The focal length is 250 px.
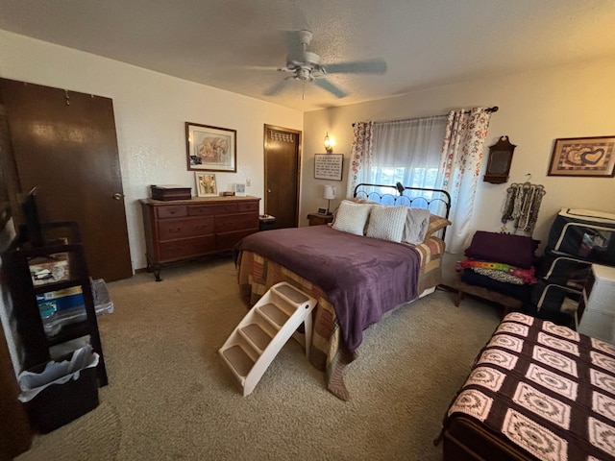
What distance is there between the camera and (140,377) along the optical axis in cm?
166

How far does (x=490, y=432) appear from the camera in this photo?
3.05 ft

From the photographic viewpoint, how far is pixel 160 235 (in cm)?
295

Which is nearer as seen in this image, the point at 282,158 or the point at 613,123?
the point at 613,123

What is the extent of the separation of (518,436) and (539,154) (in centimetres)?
270

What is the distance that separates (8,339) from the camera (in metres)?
1.22

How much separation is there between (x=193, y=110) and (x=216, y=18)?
5.74 feet

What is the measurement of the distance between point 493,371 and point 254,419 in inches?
49.6

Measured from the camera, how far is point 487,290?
2.54m

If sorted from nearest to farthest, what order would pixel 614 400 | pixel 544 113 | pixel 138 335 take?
pixel 614 400
pixel 138 335
pixel 544 113

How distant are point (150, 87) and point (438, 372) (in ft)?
13.3

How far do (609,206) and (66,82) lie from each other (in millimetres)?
5219

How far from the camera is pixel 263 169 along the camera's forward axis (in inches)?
168

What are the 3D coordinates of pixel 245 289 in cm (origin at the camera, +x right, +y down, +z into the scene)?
(-64, 61, 259)

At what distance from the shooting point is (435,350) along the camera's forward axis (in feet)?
6.73

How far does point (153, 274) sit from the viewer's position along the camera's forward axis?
3.20m

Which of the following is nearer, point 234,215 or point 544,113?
point 544,113

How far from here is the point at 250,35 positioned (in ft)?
6.61

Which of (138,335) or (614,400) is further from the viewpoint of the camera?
(138,335)

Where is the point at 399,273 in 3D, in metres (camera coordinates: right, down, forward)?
(0.78, 0.36, 2.13)

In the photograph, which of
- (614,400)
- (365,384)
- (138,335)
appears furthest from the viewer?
(138,335)

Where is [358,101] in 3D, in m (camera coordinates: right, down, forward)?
(0.77, -1.94, 3.80)

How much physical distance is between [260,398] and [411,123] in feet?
11.2
